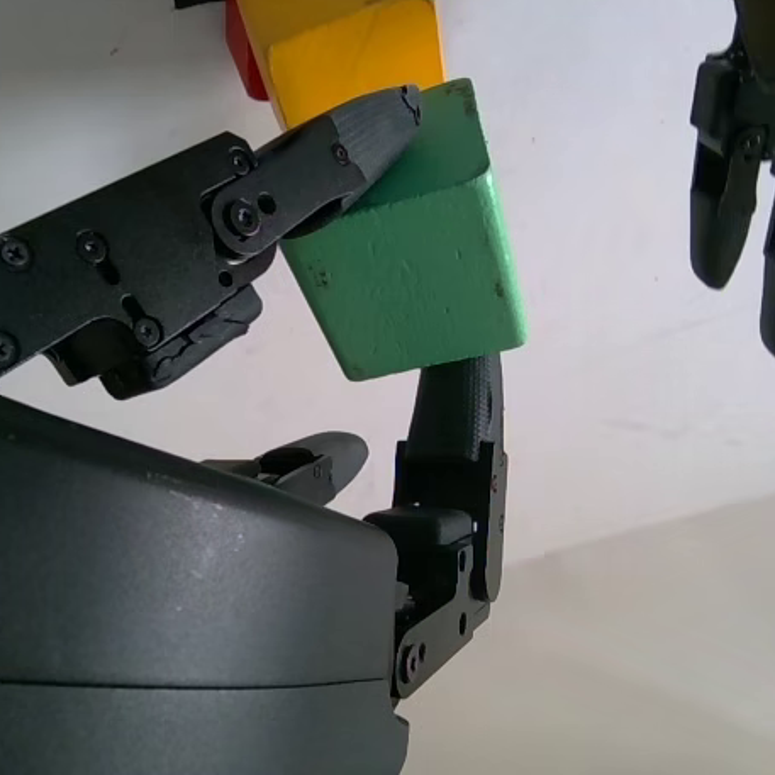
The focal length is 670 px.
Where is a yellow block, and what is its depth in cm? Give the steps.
Position in the image: (340, 29)
Edge pixels: (256, 56), (432, 5)
Size in the image = sqrt((432 - 256)^2 + (56 - 5)^2) = 183 px
True size ≈ 4.7 cm
Depth = focal length * true size / size in the image = 670 * 4.7 / 183 = 17.2 cm
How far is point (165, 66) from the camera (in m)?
0.256
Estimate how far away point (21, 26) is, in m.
0.233
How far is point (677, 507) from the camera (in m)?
0.641
